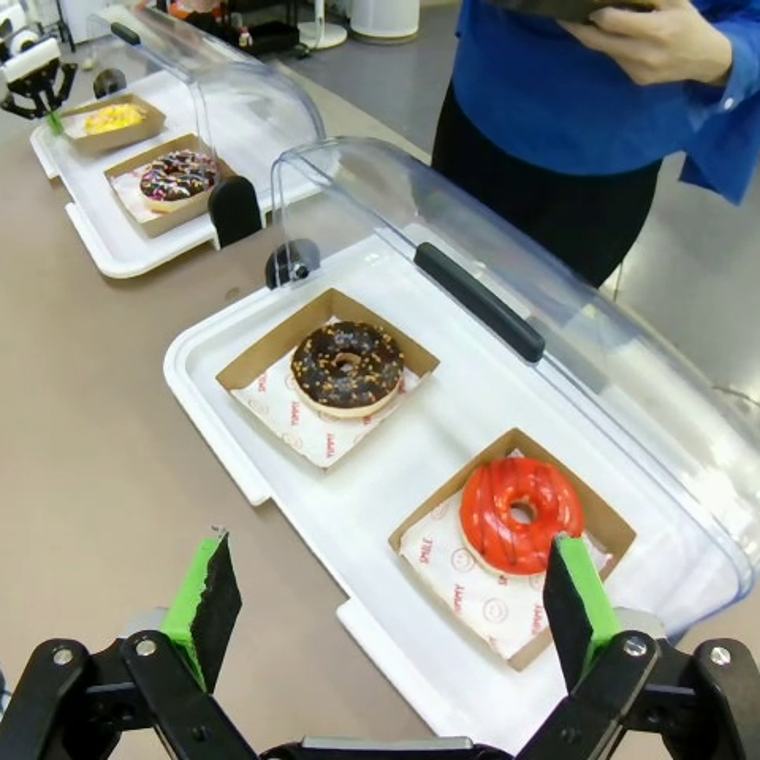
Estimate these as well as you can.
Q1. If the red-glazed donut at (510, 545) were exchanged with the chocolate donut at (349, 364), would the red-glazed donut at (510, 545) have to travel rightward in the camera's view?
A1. No.

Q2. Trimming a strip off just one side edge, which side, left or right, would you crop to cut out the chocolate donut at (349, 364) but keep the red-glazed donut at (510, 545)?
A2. Left.

